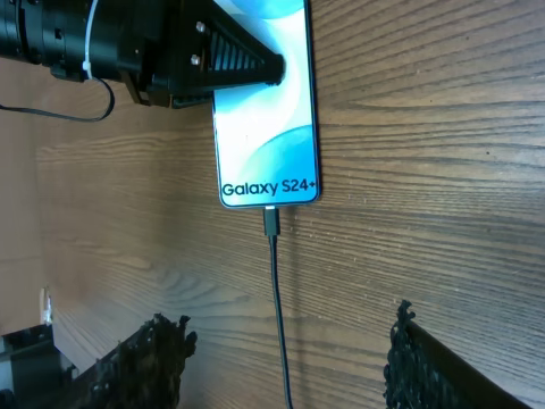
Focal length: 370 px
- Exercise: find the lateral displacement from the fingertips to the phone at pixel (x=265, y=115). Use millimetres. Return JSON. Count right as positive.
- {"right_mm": -21}
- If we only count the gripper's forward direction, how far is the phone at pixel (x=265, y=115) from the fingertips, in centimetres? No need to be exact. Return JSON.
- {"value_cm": 21}
